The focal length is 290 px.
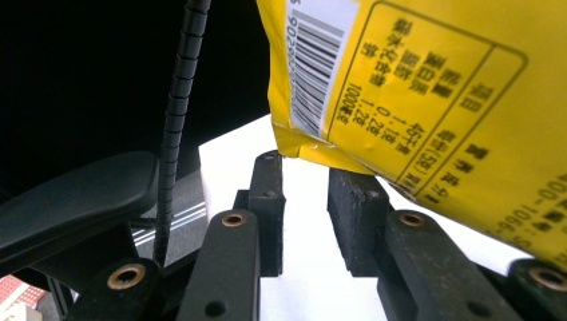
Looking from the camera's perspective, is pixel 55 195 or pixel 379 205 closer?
pixel 379 205

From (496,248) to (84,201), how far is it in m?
0.321

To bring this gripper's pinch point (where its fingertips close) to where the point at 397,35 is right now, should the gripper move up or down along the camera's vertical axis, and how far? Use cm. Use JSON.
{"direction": "up", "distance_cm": 2.9}

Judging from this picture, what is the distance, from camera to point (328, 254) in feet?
0.736

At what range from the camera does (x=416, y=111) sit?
0.058 m

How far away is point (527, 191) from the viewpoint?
5.4 centimetres

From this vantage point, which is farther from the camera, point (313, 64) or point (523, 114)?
point (313, 64)

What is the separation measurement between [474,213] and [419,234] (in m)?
0.012

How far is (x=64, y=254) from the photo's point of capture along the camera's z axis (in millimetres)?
272

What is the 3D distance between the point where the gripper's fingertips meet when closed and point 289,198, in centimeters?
16.8

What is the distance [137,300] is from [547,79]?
0.250 feet

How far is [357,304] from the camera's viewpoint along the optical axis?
0.631 ft

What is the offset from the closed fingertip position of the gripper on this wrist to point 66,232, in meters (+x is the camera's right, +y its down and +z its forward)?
(-0.189, 0.053, 0.128)

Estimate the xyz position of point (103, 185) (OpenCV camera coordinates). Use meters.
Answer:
(-0.164, 0.023, 0.264)

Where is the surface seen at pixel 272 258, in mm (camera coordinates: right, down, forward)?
(-3, 28, 82)

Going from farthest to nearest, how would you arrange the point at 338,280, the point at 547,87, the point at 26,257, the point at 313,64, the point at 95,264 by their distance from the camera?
the point at 95,264, the point at 26,257, the point at 338,280, the point at 313,64, the point at 547,87

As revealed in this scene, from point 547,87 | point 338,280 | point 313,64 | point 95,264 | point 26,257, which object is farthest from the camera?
point 95,264

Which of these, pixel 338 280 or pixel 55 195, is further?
pixel 55 195

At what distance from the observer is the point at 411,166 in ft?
0.216

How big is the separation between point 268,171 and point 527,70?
6.6 cm

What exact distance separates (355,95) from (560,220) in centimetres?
4.5

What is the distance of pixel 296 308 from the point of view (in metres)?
0.203

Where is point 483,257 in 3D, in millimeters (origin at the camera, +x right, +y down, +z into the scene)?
(132, 64, 189)

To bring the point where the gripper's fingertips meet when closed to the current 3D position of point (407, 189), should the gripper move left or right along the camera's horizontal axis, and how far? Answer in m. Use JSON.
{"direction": "right", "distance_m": 0.021}

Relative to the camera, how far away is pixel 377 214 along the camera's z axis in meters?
0.078

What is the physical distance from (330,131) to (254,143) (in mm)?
282

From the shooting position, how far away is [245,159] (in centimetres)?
34.0
